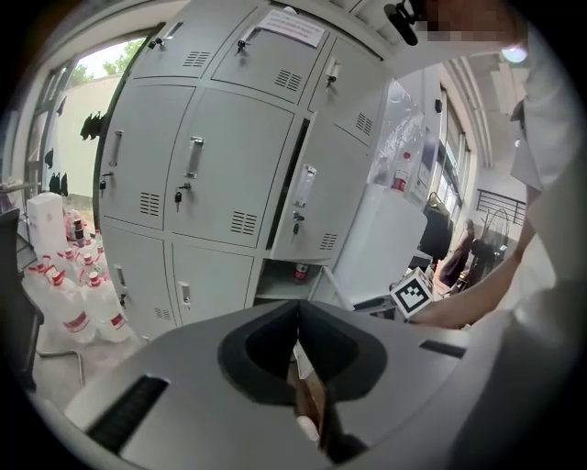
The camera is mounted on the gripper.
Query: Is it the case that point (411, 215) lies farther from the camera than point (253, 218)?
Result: yes
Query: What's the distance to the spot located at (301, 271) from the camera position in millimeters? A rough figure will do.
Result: That's 693 millimeters.
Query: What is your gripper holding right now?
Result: Nothing that can be seen
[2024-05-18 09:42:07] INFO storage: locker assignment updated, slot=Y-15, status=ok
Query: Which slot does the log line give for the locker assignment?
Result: Y-15
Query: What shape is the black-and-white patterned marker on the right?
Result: Square
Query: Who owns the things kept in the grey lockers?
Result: I can't tell from the photo who owns what is in the lockers.
